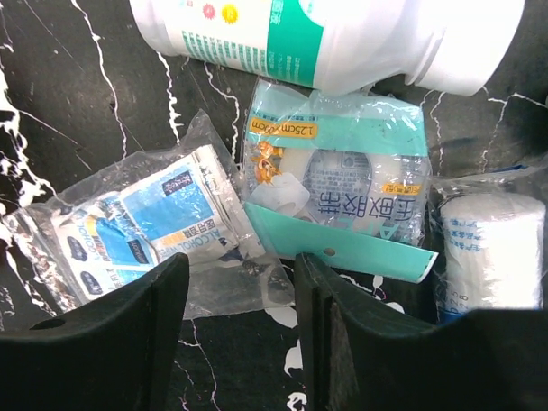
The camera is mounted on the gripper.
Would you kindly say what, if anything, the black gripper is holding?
The gripper doesn't appear to be holding anything, as its fingers are apart with nothing clearly gripped between them.
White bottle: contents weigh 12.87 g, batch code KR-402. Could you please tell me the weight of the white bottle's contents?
The contents of the white bottle weigh 12.87 g.
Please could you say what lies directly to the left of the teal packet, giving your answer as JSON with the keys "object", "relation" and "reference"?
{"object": "clear plastic bag of blue and white packets", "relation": "left of", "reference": "teal packet"}
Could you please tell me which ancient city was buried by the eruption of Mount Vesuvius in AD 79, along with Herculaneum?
Pompeii
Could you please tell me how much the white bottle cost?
I'm sorry, but the photo can't show what the bottle cost.
Is the wrapped bandage roll at x=485, y=243 leftward or rightward of the gripper? Tell me briefly.
Right, no doubt.
